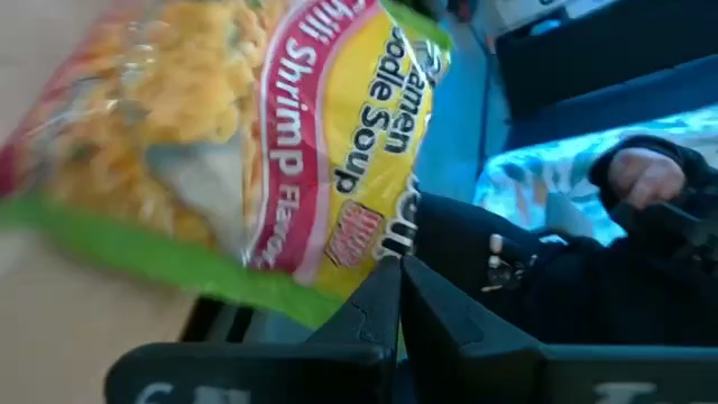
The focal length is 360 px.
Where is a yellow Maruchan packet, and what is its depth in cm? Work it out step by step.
Pixel: (220, 132)
Edge pixels: (40, 100), (411, 172)
Apparent span = √((411 − 40)² + (172 − 100)²) = 378 px
Actual span ≈ 10.9 cm
Distance from the camera = focal length × actual span / apparent span = 360 × 10.9 / 378 = 10.4 cm
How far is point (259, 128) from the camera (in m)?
0.10
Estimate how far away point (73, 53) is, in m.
0.11
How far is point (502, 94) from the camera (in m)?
3.02
